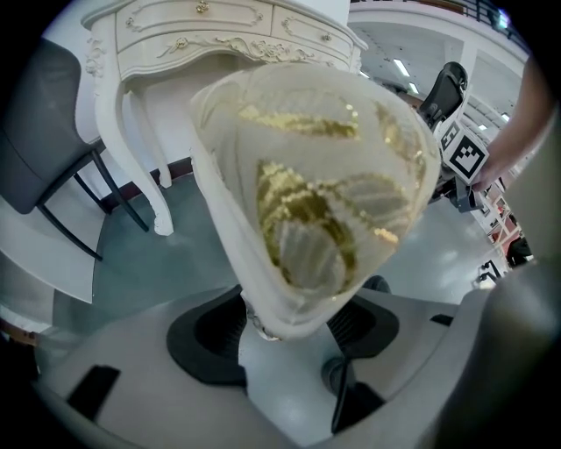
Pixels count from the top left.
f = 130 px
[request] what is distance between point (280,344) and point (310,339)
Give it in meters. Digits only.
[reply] 0.090
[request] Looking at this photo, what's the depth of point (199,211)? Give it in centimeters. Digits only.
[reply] 54.7
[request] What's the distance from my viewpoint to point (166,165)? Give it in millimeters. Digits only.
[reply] 553
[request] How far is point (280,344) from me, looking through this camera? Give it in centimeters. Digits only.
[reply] 30.0
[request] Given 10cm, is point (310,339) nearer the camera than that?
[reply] No
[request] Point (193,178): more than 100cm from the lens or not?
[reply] No
